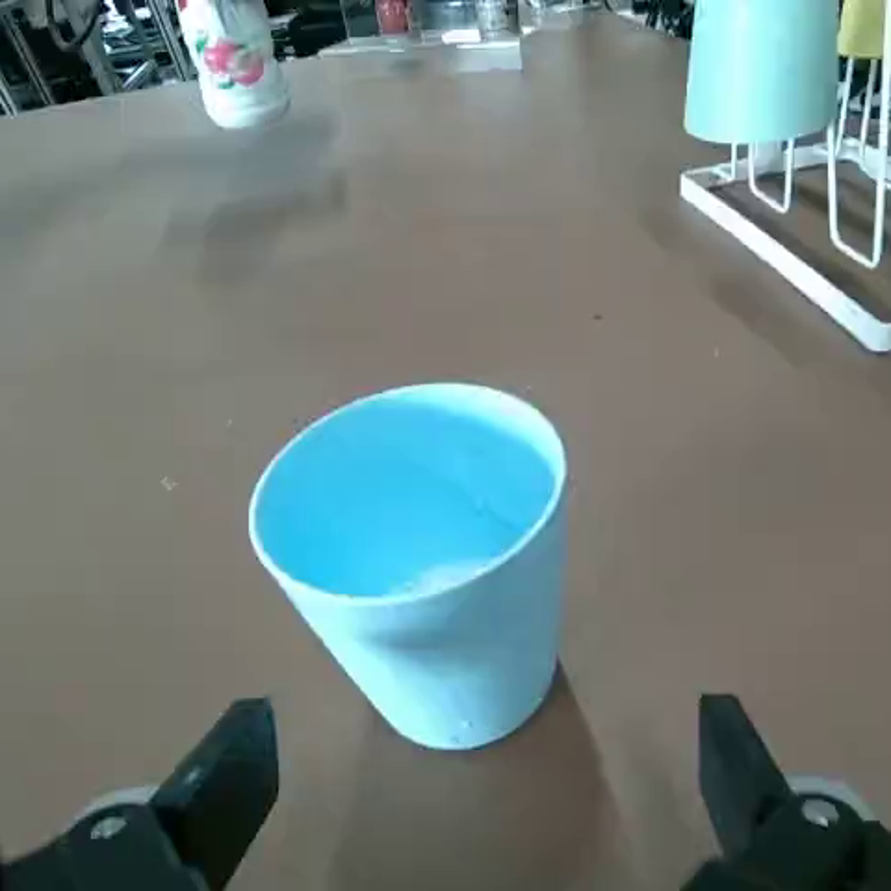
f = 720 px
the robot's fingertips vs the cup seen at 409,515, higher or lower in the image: lower
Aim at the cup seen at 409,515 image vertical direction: up
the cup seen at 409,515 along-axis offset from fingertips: 7 centimetres
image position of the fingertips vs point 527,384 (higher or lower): lower
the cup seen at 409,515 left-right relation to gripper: left
